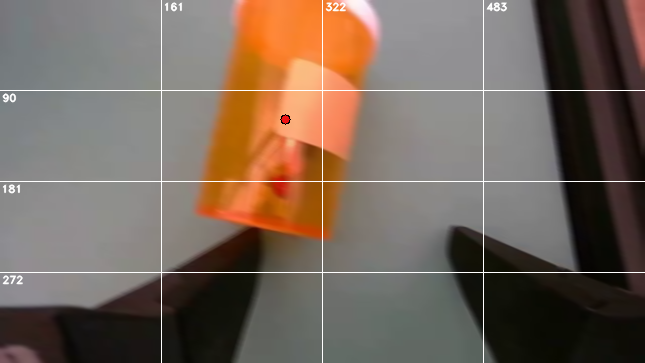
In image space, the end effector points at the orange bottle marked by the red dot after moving up.
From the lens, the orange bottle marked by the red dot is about 7.9 cm away.
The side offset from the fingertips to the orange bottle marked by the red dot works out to 2.0 cm to the left.
